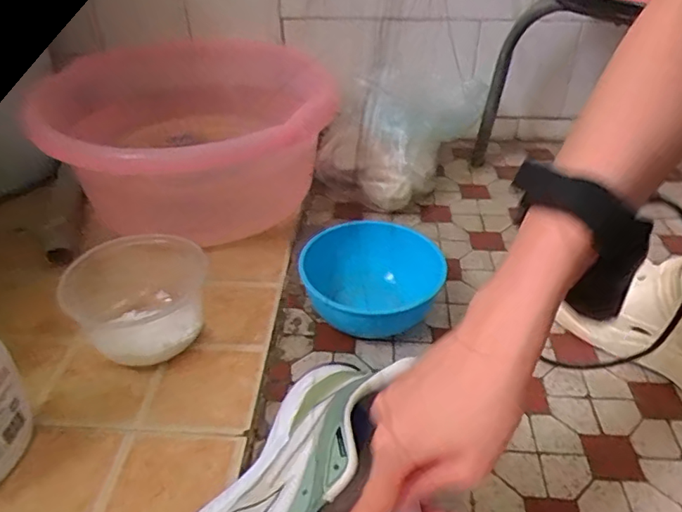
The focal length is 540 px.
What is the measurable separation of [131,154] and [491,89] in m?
0.526

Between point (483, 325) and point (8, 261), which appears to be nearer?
point (483, 325)

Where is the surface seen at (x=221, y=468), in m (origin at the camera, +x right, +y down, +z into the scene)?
(-0.098, 0.176, 0.443)

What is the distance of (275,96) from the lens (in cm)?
89.4

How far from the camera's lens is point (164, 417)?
477 millimetres

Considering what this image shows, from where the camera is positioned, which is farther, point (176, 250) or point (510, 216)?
point (510, 216)

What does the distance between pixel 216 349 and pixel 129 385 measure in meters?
0.086

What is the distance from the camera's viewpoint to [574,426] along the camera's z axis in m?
0.478

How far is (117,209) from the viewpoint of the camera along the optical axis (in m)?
0.582

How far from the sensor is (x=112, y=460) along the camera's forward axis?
44.5cm

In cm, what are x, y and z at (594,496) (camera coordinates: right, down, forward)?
(20.3, 19.3, 42.9)

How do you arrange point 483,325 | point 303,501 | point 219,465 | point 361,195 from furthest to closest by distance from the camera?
point 361,195 > point 219,465 > point 303,501 > point 483,325

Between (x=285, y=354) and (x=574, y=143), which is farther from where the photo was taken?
(x=285, y=354)

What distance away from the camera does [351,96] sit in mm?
742

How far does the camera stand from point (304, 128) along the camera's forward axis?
2.105 feet

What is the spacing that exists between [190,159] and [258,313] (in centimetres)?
18.0

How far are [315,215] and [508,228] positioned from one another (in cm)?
26.4

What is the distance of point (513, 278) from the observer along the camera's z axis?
288mm

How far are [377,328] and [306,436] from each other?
0.684 feet

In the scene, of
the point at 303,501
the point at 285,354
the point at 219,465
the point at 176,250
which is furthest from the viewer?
the point at 176,250

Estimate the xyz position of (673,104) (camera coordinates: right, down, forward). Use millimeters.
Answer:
(180, -82, 291)

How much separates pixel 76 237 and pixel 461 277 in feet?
1.508

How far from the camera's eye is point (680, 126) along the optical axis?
0.295m
